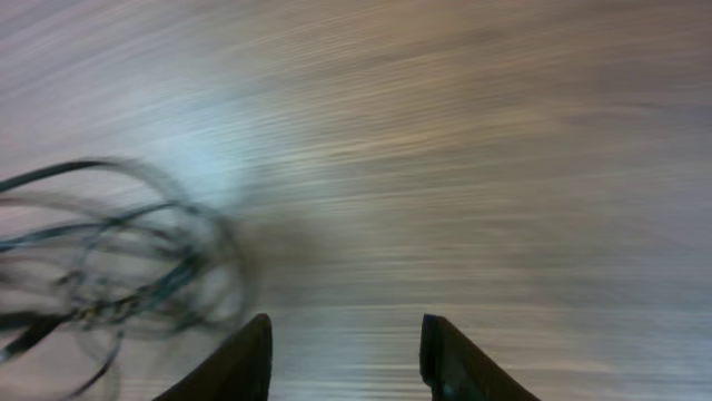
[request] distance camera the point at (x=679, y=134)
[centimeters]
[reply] Roughly 16.2 centimeters.
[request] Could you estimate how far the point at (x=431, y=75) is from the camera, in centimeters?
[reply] The camera is 19.2 centimeters from the point at (x=431, y=75).
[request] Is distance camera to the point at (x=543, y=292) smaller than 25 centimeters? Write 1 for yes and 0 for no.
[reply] 1
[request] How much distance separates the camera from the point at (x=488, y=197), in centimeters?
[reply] Maybe 18.7 centimeters.
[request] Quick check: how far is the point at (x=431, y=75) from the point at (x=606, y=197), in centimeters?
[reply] Just about 10.5 centimeters.
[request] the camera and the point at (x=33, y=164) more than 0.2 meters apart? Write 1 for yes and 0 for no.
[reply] 1
